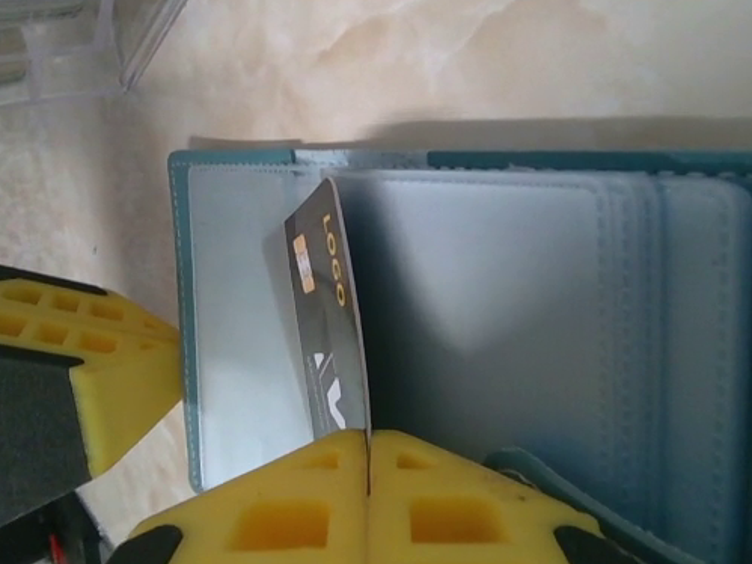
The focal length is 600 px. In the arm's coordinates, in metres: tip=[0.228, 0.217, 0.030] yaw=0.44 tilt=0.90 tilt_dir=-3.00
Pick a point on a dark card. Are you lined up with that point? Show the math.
Dark card: at (329, 321)
Where the gripper would land if lowered vertically: (440, 427)
Offset right in the image ≈ -0.023 m
Offset up in the image ≈ 0.014 m
Image right, in the arm's axes = (cos(yaw), sin(yaw)) = (cos(0.44), sin(0.44)) = (0.905, 0.426)
Image up, in the arm's axes = (-sin(yaw), cos(yaw)) = (-0.426, 0.905)
Move = offset right * image right + offset up * image up = -0.023 * (0.905, 0.426) + 0.014 * (-0.426, 0.905) = (-0.027, 0.003) m
Target = tip + move = (0.228, 0.217) + (-0.027, 0.003) = (0.201, 0.220) m
Length of the move = sqrt((-0.027)^2 + 0.003^2) = 0.027 m
Lined up (within 0.02 m)? 0.027 >= 0.02, so no
